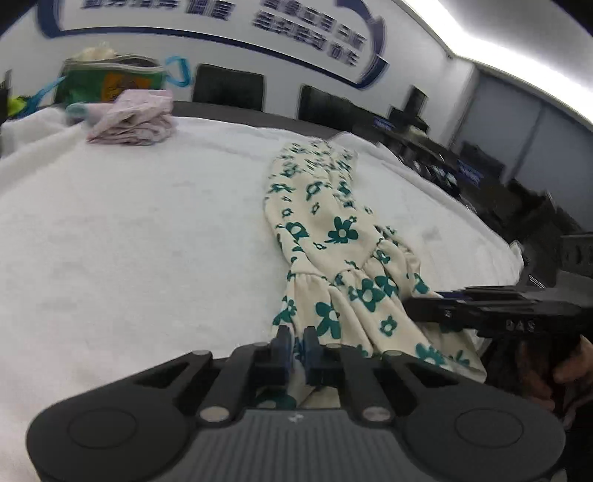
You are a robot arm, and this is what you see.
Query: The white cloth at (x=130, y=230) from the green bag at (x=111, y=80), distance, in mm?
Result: 538
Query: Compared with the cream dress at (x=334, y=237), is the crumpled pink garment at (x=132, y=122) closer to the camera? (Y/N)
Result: N
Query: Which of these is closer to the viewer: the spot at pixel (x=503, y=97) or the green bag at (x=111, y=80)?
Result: green bag at (x=111, y=80)
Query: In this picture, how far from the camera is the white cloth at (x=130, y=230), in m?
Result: 0.201
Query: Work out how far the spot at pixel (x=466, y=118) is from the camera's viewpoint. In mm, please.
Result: 3358
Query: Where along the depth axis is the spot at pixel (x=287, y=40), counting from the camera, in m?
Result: 2.068
